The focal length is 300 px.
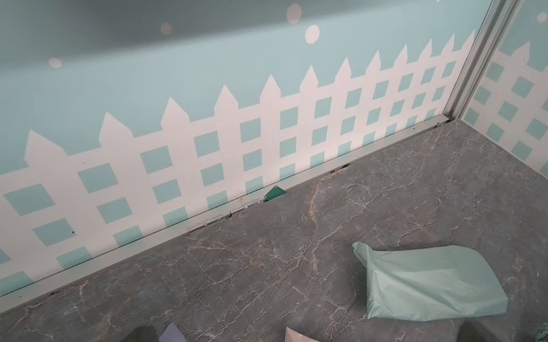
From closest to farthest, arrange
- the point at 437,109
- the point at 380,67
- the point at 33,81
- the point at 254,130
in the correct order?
the point at 33,81
the point at 254,130
the point at 380,67
the point at 437,109

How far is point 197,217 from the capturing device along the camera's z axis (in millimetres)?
449

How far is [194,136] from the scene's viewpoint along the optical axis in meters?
0.377

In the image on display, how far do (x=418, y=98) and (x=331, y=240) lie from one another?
0.349 m

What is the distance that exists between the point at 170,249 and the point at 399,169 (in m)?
0.370

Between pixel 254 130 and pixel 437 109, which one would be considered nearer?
pixel 254 130

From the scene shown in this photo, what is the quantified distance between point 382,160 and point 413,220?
122 millimetres

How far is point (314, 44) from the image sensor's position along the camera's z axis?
383mm

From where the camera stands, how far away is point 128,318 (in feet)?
1.086

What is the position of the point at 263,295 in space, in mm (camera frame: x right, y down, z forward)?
(-10, 135, 348)

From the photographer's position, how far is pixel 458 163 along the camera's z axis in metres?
0.509

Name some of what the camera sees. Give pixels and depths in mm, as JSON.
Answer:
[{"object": "empty mint sleeve", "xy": [430, 281], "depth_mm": 331}]

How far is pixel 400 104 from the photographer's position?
555mm

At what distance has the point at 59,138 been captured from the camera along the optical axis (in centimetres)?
30.8

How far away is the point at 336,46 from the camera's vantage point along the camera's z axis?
401 mm

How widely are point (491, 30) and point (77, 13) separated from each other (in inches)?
24.95

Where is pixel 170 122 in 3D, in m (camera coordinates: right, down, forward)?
(-0.113, -0.051, 0.352)

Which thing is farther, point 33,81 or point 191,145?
point 191,145
